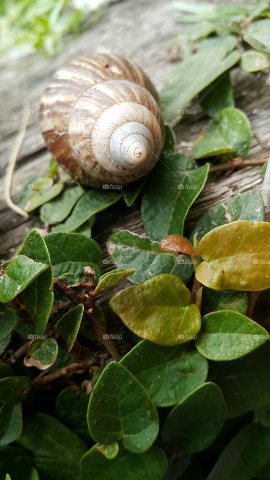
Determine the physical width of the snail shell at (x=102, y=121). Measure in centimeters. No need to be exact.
About 3 cm.

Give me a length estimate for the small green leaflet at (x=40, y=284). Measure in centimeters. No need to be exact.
About 2 cm.

